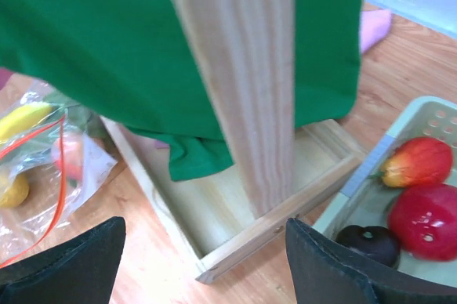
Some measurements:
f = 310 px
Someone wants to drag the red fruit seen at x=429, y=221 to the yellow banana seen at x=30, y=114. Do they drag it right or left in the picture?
left
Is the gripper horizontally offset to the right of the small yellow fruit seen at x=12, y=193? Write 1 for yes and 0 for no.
1
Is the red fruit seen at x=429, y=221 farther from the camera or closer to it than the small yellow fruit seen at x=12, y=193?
closer
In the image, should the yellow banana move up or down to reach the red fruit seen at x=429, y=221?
down
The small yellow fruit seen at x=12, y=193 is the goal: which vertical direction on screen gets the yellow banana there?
down
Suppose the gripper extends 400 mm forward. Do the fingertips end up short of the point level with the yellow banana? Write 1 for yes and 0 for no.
0
